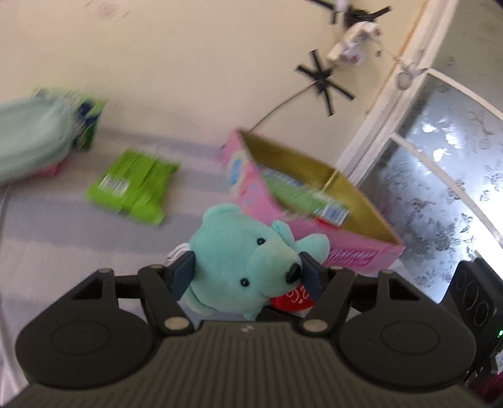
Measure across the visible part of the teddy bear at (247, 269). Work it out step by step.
Actual size: about 6.4 cm
Edges: (191, 250), (296, 286)
Apparent size = sqrt((296 - 191)^2 + (286 - 250)^2) = 111 px
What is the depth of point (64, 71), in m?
0.275
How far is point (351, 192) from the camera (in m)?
0.536
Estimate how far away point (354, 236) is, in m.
0.285
